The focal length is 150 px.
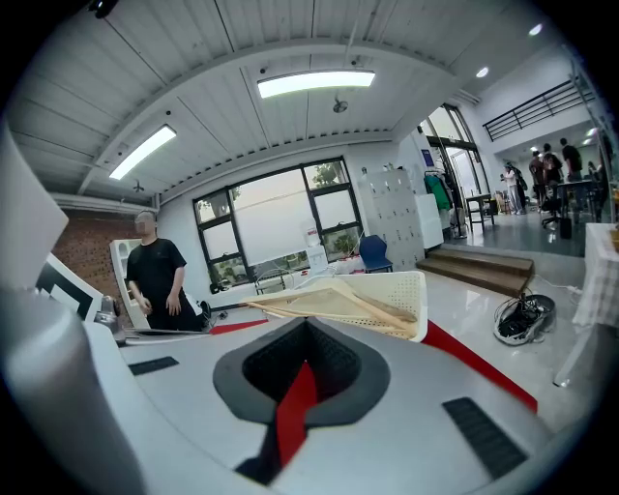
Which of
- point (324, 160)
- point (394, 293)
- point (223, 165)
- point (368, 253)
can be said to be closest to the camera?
point (394, 293)

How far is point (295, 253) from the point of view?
3.071m

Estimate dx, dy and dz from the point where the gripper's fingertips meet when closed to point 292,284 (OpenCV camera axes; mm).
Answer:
(-267, 660, 2485)

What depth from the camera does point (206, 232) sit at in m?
2.978

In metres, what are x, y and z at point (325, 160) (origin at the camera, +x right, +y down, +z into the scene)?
(0.394, -1.874, 2.964)

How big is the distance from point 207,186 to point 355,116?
127.77 inches

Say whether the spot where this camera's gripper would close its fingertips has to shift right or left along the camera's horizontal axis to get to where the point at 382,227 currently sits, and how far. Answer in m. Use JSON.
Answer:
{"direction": "right", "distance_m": 1.287}

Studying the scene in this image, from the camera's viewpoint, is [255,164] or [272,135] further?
[255,164]

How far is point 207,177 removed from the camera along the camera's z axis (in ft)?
8.202

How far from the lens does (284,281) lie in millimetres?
2639

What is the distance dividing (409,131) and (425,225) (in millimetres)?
1966

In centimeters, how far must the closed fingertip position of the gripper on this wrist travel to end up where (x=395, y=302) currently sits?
37.3

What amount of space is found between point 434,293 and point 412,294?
1.883 meters

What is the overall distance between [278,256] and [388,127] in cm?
372.9

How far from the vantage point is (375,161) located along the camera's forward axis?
8.937 ft

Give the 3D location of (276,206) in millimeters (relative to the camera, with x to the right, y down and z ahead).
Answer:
(-666, -826, 2993)

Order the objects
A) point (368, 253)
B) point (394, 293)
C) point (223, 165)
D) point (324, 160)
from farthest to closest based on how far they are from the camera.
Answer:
point (324, 160)
point (223, 165)
point (368, 253)
point (394, 293)

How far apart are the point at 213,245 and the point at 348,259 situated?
2.944m

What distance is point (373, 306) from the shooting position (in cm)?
34.2

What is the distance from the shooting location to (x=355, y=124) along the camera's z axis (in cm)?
226.9

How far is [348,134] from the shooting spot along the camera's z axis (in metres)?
2.542

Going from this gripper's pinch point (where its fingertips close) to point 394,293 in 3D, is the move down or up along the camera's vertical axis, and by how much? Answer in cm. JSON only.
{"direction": "down", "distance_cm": 8.0}

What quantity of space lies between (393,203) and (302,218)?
177.3 cm

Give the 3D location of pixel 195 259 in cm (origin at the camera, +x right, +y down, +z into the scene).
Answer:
(-247.3, 31.3, 277.0)

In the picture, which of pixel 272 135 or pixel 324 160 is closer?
pixel 272 135

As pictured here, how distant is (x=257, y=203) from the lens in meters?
2.976
